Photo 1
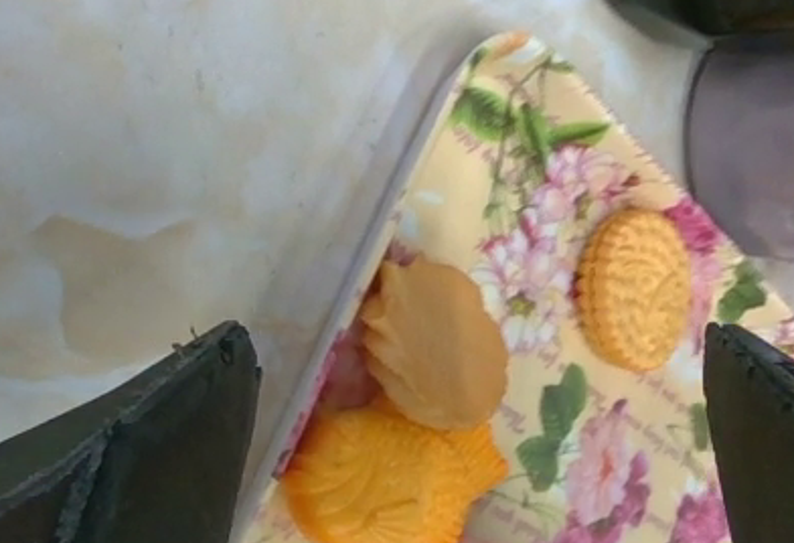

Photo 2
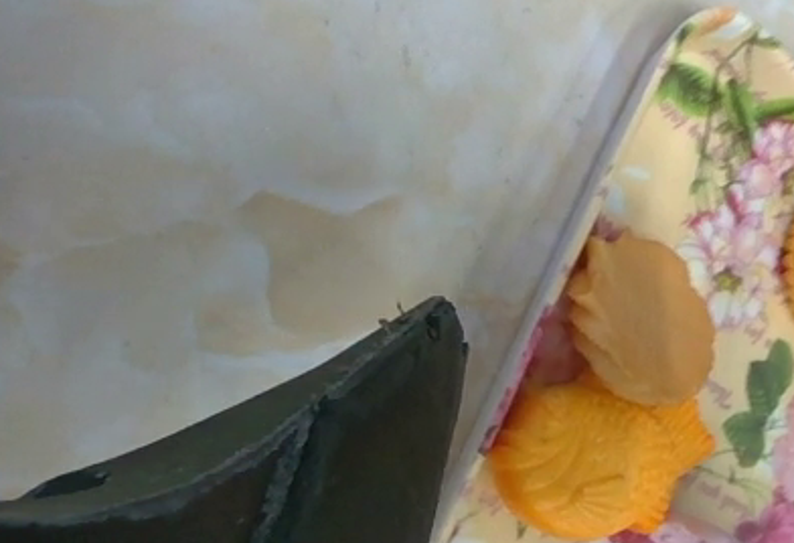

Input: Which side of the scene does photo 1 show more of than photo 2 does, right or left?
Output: Right
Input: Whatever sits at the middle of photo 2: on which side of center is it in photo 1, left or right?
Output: Left
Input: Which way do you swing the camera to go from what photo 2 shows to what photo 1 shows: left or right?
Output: Right
